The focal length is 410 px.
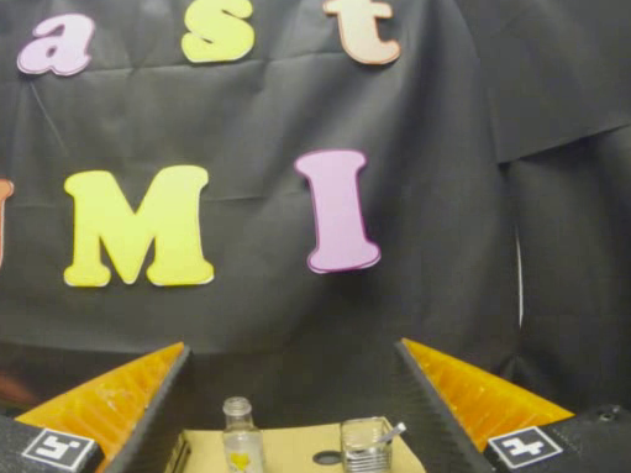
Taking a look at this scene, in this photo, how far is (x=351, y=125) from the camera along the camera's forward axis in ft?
2.932

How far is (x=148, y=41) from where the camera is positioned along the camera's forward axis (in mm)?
849

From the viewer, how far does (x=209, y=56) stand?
0.866 meters

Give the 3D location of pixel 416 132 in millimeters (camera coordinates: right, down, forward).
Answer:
(251, -280, 914)

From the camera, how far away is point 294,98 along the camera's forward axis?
0.882m

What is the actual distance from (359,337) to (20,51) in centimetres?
122.7

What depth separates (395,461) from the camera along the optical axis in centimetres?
56.6

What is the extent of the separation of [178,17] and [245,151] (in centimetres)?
49.0

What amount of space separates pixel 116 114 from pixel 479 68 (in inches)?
38.15

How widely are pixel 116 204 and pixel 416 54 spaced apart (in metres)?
0.863

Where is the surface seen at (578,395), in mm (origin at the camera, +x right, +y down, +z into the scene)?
(575, 411, 651)

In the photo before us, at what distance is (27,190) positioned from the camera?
75.9 cm

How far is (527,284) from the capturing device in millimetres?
839

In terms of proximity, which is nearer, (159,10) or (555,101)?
(555,101)

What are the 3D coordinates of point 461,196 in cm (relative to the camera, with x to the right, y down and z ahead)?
(34.9, -9.9, 89.6)

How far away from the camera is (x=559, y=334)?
733 millimetres

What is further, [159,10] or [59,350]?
[159,10]

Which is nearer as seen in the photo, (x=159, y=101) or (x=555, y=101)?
(x=555, y=101)

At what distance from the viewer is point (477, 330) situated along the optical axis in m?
0.874

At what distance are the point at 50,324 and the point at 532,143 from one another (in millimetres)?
1201

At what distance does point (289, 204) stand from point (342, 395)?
0.509 metres
